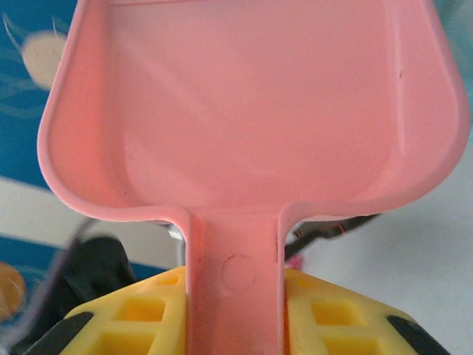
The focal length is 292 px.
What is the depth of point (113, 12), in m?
0.135
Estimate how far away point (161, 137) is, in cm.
12.1
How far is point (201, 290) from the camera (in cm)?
7.5
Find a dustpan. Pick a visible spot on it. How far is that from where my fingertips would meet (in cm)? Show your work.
Where the fingertips would meet: pixel (239, 281), depth ≈ 9.4 cm
Dustpan: pixel (251, 111), depth ≈ 12.0 cm
Ahead = object depth - fingertip depth = 12.0 - 9.4 = 2.6 cm
Right of the fingertips ≈ 0.5 cm
Down from the fingertips ≈ -6.1 cm
Distance = √(ahead² + right² + down²) = √(2.6² + 0.5² + (-6.1)²) = 6.6 cm
